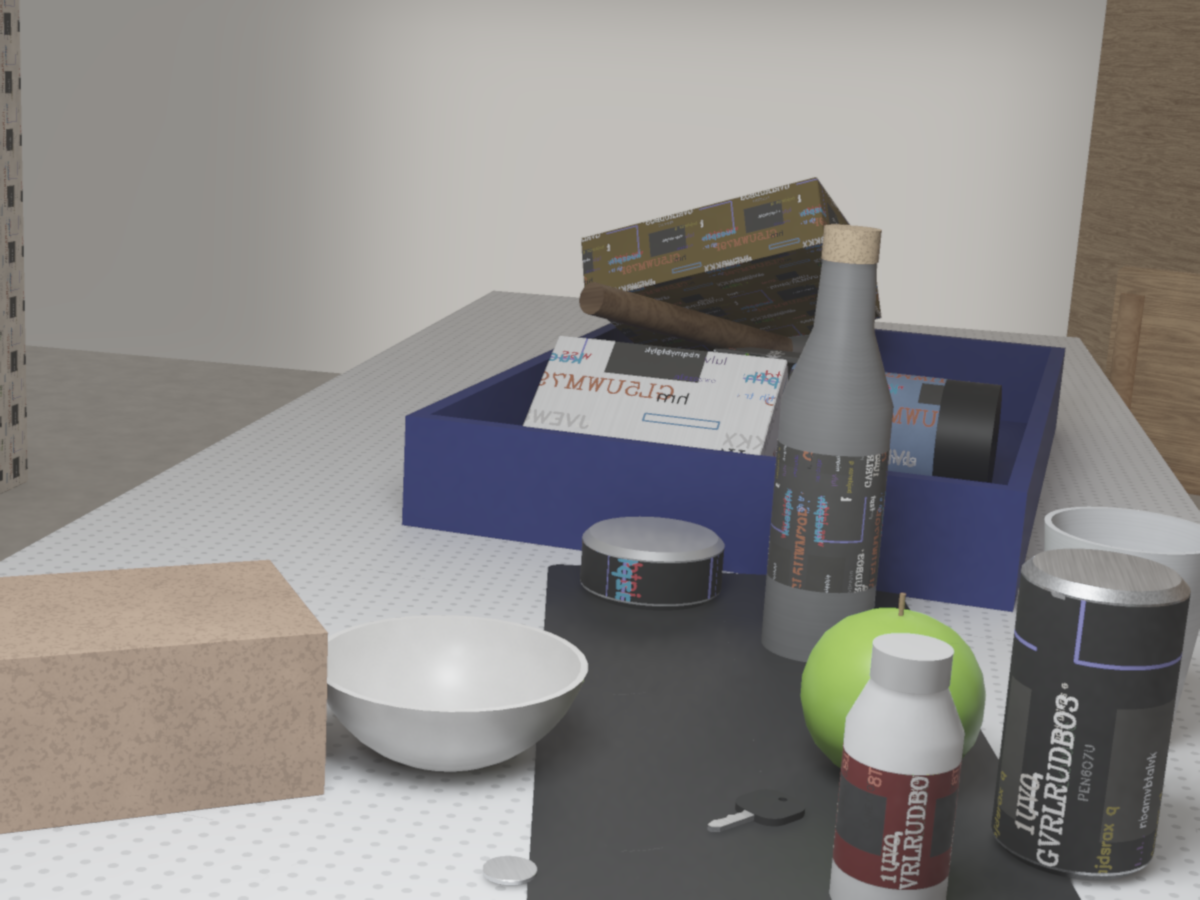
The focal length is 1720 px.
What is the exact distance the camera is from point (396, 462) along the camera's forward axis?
4.315ft

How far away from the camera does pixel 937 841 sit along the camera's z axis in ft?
2.10

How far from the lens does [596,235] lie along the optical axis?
4.600 feet

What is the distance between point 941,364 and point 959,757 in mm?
1000

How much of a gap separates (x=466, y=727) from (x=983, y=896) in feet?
0.72

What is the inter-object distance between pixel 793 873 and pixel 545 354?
0.76 metres

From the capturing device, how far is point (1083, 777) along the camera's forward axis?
67.8 cm

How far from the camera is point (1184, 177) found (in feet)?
16.60

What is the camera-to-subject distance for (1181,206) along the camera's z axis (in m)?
5.08

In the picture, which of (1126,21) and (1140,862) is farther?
(1126,21)

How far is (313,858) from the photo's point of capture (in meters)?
0.67

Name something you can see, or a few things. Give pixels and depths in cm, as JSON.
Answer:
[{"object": "can", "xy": [651, 563], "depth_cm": 98.5}]

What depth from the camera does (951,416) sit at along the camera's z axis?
125.3cm

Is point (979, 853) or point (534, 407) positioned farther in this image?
point (534, 407)

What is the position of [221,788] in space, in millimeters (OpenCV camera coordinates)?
(-157, 140, 711)

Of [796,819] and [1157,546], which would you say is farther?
[1157,546]

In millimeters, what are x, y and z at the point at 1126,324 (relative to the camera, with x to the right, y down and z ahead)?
(601, -143, 1958)

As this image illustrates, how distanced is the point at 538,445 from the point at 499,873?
47.2cm
